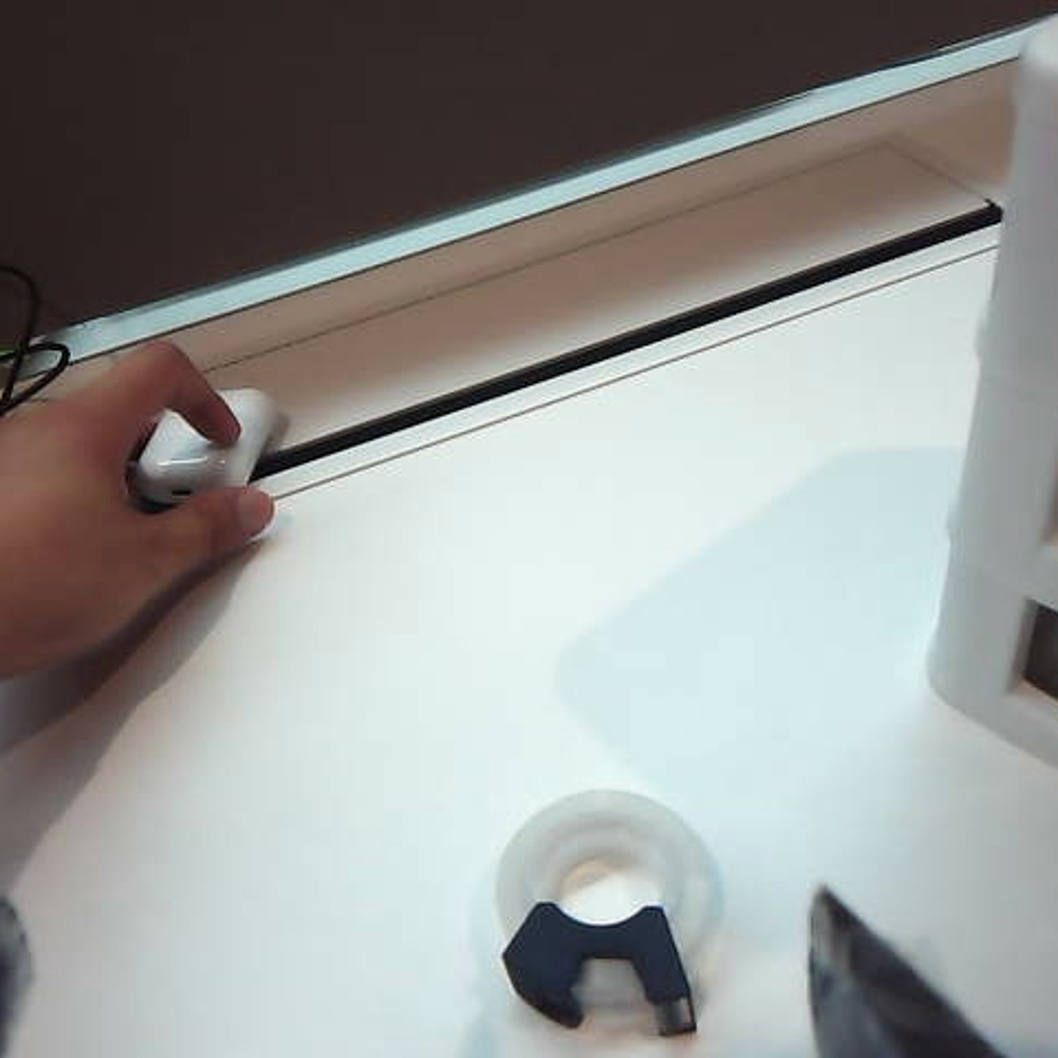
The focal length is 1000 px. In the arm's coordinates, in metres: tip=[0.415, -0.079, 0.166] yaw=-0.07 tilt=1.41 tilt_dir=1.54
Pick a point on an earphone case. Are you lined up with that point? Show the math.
Earphone case: pixel (201, 448)
Going straight down, the gripper lands: below the image
Error right in the image: about -0.127 m
Error up in the image: about 0.249 m
Image right, in the arm's axes = (cos(yaw), sin(yaw)) = (cos(-0.07), sin(-0.07)) = (0.998, -0.070)
Image up, in the arm's axes = (-sin(yaw), cos(yaw)) = (0.070, 0.998)
Move = error right * image right + error up * image up = -0.127 * (0.998, -0.070) + 0.249 * (0.070, 0.998) = (-0.109, 0.257) m
New position = tip + move = (0.415, -0.079) + (-0.109, 0.257) = (0.306, 0.178) m
Length of the move = sqrt((-0.109)^2 + 0.257^2) = 0.279 m
Lined up (within 0.02 m)? 0.279 >= 0.02, so no
